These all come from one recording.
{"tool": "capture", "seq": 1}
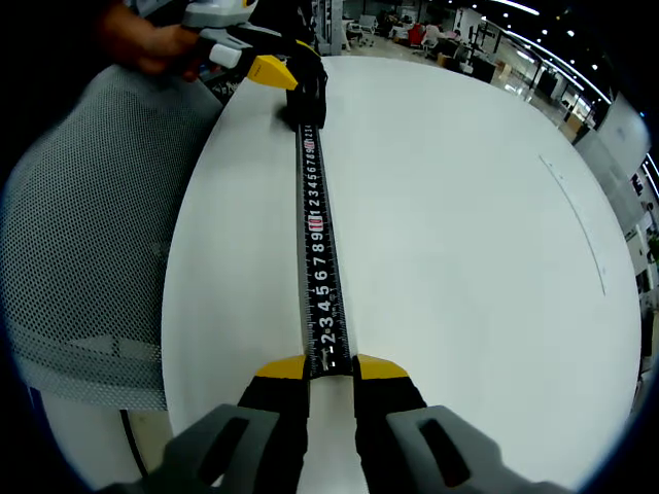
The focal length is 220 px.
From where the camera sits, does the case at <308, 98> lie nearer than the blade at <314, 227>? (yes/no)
no
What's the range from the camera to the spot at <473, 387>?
~11.5 centimetres
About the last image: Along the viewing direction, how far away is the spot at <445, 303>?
~14.4 centimetres
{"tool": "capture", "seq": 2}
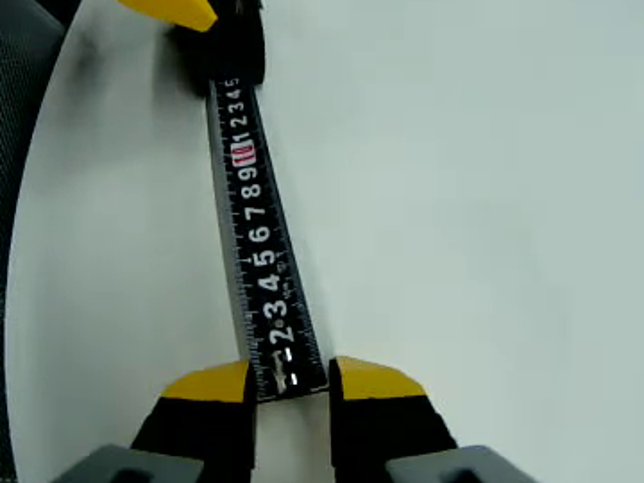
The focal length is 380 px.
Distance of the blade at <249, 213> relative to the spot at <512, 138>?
~14.3 centimetres
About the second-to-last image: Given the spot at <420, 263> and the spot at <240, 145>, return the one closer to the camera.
the spot at <420, 263>
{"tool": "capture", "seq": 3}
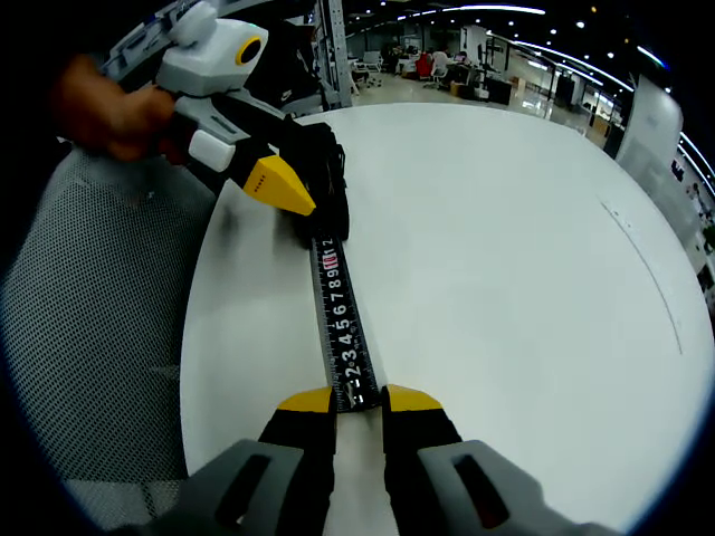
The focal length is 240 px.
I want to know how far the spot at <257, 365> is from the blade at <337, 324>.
~6.4 centimetres
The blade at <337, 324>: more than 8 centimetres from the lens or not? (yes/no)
yes
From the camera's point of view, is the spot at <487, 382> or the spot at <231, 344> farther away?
the spot at <231, 344>
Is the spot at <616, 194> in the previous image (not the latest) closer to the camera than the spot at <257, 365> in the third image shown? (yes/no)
no
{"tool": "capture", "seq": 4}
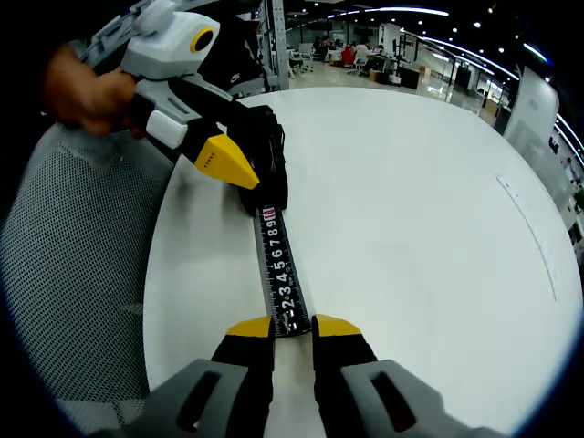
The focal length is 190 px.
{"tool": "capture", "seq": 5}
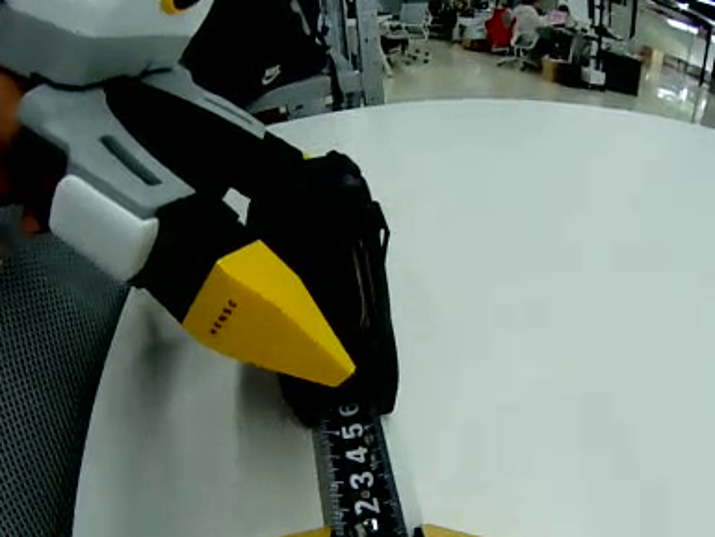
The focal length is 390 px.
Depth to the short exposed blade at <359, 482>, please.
~11.5 centimetres
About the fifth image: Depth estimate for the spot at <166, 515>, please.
~12.3 centimetres
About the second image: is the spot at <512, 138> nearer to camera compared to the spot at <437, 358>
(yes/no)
no
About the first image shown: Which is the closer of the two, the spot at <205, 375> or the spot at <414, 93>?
the spot at <205, 375>
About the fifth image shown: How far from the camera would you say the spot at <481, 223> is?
~25.4 centimetres
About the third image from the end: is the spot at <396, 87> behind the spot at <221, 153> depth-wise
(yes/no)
yes
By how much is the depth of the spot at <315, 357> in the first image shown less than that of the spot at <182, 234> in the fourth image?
6.4 centimetres
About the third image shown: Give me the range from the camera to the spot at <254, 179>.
~12.4 centimetres
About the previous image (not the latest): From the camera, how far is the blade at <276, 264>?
~13.9 centimetres
